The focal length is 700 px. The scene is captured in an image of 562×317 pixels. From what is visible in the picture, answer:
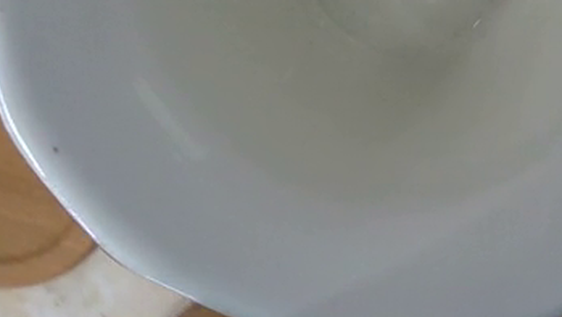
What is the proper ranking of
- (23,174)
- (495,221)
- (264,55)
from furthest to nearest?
(23,174) > (264,55) > (495,221)

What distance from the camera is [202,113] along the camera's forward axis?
85mm

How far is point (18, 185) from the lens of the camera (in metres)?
0.279

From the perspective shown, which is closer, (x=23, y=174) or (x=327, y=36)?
(x=327, y=36)

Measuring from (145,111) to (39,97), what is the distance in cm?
1.1

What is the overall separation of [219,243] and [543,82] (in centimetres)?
4.3

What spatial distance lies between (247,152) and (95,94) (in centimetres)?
1.7

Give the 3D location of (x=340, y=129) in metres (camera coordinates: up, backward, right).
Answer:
(0.004, -0.092, 0.008)

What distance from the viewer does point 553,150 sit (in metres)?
0.076

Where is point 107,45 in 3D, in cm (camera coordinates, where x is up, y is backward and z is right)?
(1.2, -8.1, -1.8)

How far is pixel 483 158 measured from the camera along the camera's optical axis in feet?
0.264

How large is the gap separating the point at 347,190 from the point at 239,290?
16mm

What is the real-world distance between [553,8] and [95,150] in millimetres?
59

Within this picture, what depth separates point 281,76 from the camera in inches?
3.82

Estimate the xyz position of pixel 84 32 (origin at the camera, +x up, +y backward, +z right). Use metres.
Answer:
(0.014, -0.080, -0.020)

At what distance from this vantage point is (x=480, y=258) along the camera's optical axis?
0.076 metres

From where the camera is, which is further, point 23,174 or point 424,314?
point 23,174

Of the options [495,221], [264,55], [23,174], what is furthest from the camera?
[23,174]

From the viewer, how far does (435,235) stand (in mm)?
77

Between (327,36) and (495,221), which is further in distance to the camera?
(327,36)

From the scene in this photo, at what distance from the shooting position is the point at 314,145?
8.8 cm

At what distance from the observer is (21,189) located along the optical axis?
0.916 feet
